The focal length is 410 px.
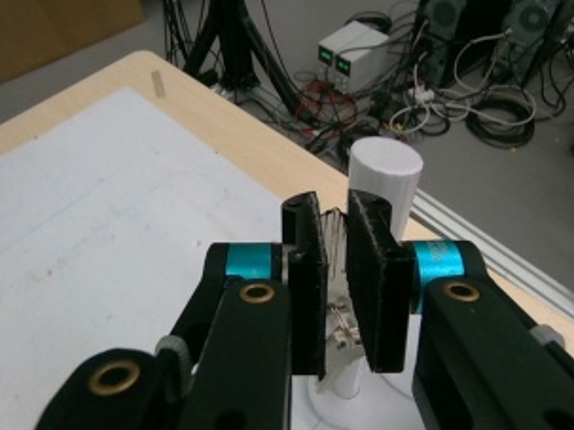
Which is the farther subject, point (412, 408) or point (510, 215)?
point (510, 215)

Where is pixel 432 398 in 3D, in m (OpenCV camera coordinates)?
(0.025, 0.032, 0.071)

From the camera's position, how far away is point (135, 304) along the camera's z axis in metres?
0.37

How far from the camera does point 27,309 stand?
1.221ft

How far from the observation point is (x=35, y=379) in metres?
0.34

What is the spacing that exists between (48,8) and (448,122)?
5.211 feet

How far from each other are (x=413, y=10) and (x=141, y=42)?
1.26 meters

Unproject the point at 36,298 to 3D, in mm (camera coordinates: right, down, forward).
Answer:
(-231, 77, 378)

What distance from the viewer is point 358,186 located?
0.321 feet

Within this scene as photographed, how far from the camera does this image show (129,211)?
43.1 centimetres

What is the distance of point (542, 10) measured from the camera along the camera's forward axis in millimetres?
1233

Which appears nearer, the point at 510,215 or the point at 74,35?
the point at 510,215

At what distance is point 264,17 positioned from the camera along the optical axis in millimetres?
1912

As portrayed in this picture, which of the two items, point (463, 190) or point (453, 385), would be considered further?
point (463, 190)

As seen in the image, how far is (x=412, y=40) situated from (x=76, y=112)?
1282 mm

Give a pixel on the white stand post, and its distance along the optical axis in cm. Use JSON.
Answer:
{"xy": [385, 179], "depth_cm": 10.7}

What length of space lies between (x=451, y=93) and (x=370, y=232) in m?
1.55

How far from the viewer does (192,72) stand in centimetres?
136.3
